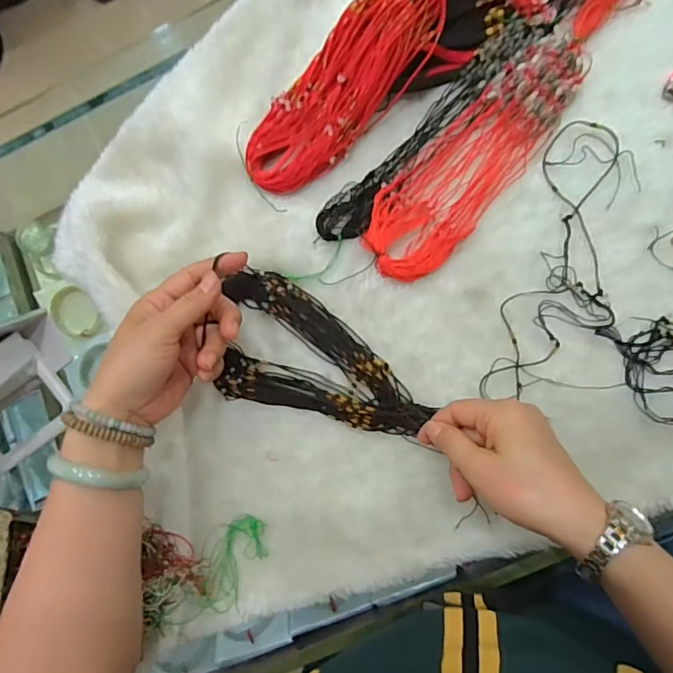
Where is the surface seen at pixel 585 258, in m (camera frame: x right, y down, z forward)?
(0.202, -0.063, 0.414)

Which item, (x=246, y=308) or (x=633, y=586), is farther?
(x=246, y=308)

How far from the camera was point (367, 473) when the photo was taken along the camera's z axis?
0.43 metres

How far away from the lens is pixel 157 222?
0.47 metres

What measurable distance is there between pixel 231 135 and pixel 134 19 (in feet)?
4.70

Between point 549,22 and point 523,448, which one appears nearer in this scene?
point 523,448

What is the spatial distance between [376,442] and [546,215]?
23.5 centimetres

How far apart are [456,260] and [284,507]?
0.836ft

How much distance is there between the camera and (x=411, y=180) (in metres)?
0.43

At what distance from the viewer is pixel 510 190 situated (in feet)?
1.41

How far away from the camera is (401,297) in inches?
17.17

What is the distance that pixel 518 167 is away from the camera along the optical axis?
428 millimetres

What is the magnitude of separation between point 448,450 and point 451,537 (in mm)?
100

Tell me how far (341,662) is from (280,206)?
349mm

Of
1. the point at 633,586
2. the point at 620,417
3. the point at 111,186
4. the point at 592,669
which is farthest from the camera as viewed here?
the point at 111,186

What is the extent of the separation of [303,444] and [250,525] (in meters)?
0.08

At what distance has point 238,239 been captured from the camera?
0.45 meters

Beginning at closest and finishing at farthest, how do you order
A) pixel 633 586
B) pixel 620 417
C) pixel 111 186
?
pixel 633 586 → pixel 620 417 → pixel 111 186

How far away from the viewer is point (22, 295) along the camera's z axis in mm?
619

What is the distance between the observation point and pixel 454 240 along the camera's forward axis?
0.43 m

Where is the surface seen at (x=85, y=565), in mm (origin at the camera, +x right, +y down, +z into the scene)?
(-161, 147, 325)

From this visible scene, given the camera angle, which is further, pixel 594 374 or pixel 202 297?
pixel 594 374

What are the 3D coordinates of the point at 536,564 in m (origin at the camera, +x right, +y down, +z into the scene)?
(0.164, 0.187, 0.413)
